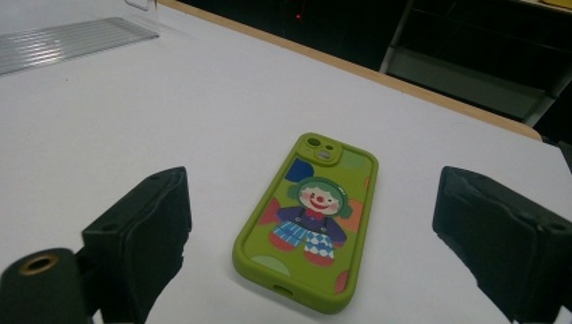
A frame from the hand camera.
how wide the phone is? (Unit: centimeters) Roughly is fine.
=> 7
